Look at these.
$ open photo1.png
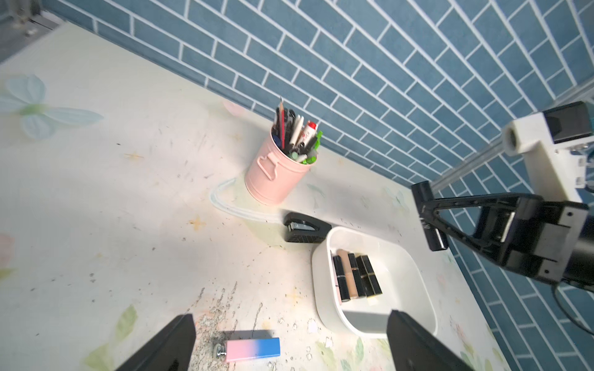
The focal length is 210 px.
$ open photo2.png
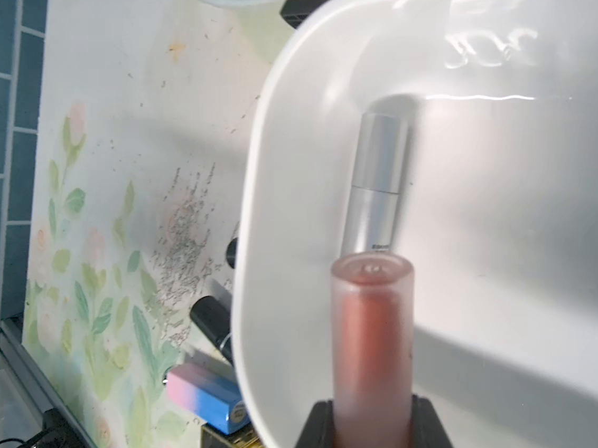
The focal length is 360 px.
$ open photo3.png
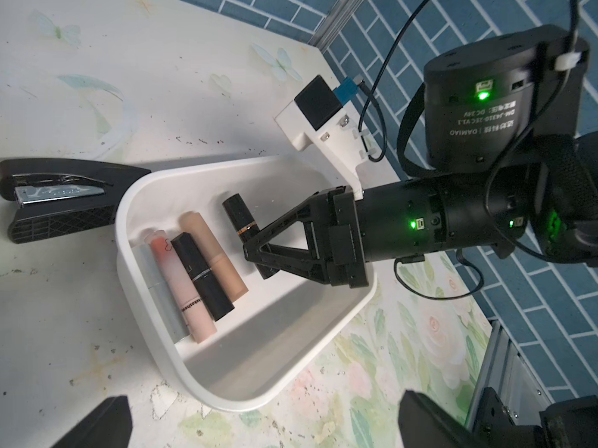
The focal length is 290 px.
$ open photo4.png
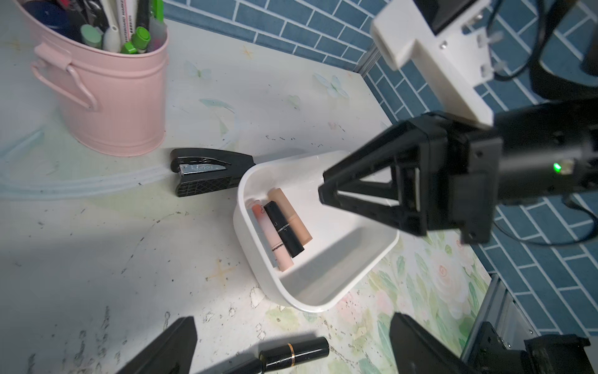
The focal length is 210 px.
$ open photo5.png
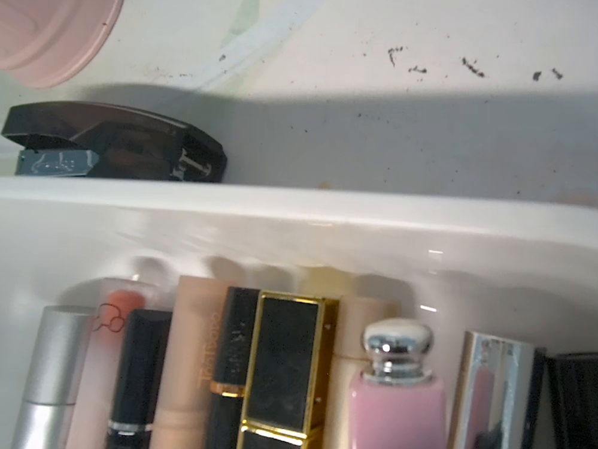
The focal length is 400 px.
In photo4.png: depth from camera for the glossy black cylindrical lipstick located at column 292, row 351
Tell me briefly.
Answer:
The depth is 224mm.
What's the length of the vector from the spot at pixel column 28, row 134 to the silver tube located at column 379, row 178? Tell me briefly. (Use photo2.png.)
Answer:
It comes to 591mm.
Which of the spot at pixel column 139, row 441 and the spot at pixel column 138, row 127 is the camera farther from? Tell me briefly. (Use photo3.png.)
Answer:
The spot at pixel column 138, row 127, by depth.
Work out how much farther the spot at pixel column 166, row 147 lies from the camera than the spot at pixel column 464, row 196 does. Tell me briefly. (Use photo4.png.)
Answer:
Around 156mm, I think.
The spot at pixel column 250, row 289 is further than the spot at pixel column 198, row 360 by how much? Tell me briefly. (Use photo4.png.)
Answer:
It's 50mm deeper.
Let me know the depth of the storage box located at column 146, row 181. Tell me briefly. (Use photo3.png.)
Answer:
Close to 184mm.
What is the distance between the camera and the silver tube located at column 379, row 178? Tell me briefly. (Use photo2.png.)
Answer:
About 159mm from the camera.
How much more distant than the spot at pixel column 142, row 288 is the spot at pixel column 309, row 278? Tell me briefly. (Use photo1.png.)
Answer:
By about 124mm.
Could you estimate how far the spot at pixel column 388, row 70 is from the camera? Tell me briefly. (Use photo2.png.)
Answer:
142mm from the camera.
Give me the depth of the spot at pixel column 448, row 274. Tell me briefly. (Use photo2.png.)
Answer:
Roughly 159mm from the viewpoint.
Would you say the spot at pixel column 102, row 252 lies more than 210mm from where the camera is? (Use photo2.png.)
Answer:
yep
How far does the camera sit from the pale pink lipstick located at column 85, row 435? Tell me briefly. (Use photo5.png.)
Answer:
The camera is 163mm from the pale pink lipstick located at column 85, row 435.
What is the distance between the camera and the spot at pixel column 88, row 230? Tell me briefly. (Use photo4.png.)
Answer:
Somewhere near 195mm.
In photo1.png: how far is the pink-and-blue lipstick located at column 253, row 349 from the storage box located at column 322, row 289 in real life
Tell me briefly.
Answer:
roughly 124mm
